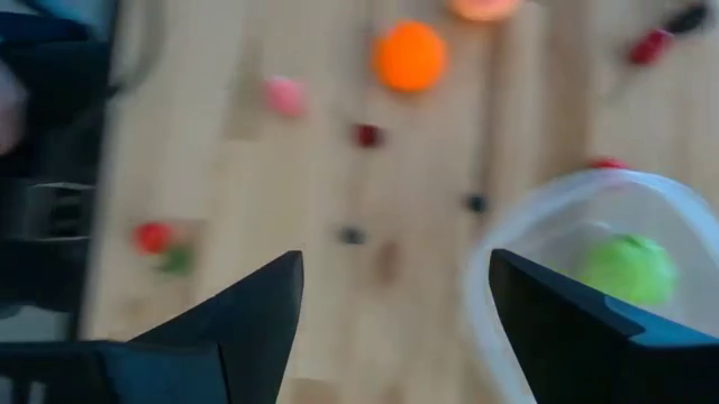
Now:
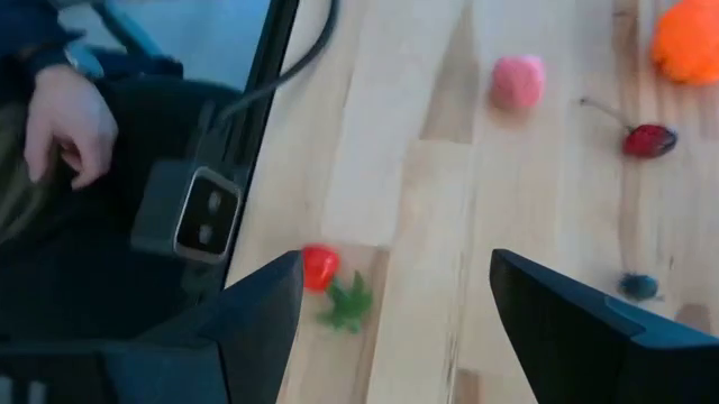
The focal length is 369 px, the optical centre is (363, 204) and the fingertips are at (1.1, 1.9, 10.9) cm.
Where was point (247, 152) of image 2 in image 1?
[91, 157]
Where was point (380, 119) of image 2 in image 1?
[193, 125]
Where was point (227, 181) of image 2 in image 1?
[73, 184]
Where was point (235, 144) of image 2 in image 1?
[82, 151]
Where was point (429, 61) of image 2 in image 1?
[223, 78]
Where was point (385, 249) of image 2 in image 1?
[205, 221]
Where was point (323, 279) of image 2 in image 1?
[160, 245]
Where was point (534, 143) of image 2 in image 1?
[298, 139]
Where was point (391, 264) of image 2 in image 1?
[210, 231]
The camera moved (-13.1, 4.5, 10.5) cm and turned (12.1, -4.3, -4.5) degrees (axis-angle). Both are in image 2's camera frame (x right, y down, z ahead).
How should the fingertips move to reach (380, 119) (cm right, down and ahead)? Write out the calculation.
Match in image 1: (193, 125)
Lens distortion: small
With the camera's turn undone = (193, 125) rotated by (-12.1, 4.3, 4.5) degrees = (233, 194)
Shift in x = 233 - 380 = -147 px
Pixels from centre = 233 - 363 = -130 px
Depth = (focal length * move right - pixels from centre * move ahead) / shift = (369 * (-13.1) - (-130) * 10.5) / (-147) = (-4833.9 - (-1365)) / (-147) = -3468.9 / (-147) = 23.6 cm
Right of the camera = (x - centre x) * depth / focal length = (380 - 363) * 23.6 / 369 = 1.1 cm
Down from the camera = (y - centre y) * depth / focal length = (119 - 204) * 23.6 / 369 = -5.4 cm
Offset = (right, down, depth) - fingertips = (1.1, -5.4, 23.6) - (1.1, 1.9, 10.9) = (0.0, -7.3, 12.7) cm
If I closed now, would that point be between the fingertips? no
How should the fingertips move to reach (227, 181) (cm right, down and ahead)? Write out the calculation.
Match in image 1: (73, 184)
Lens distortion: small
With the camera's turn undone = (73, 184) rotated by (-12.1, 4.3, 4.5) degrees = (114, 241)
Shift in x = 114 - 227 = -113 px
Pixels from centre = 114 - 363 = -249 px
Depth = (focal length * move right - pixels from centre * move ahead) / shift = (369 * (-13.1) - (-249) * 10.5) / (-113) = (-4833.9 - (-2614.5)) / (-113) = -2219.4 / (-113) = 19.6 cm
Right of the camera = (x - centre x) * depth / focal length = (227 - 363) * 19.6 / 369 = -7.2 cm
Down from the camera = (y - centre y) * depth / focal length = (181 - 204) * 19.6 / 369 = -1.2 cm
Offset = (right, down, depth) - fingertips = (-7.2, -1.2, 19.6) - (1.1, 1.9, 10.9) = (-8.3, -3.1, 8.7) cm
If I closed now, would that point be between the fingertips? no
